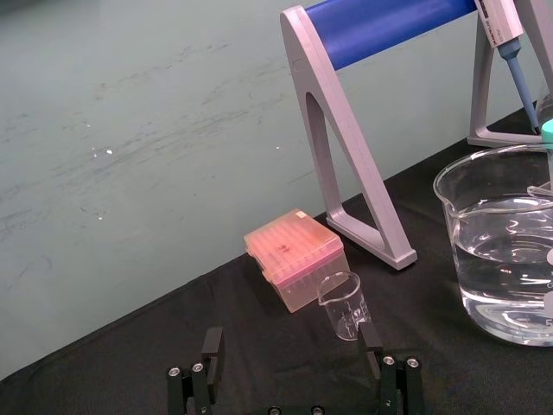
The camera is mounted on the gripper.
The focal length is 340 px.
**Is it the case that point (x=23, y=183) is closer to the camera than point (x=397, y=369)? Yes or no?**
no

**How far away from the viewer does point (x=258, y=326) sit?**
33.1cm

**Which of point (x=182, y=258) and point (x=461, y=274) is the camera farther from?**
point (x=182, y=258)

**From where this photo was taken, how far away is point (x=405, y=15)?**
30.7cm

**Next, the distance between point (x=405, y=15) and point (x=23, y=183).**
60.6cm

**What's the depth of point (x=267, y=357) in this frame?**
29.6cm

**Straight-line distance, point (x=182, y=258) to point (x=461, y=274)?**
58.6cm

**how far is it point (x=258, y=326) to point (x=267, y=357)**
4.0cm

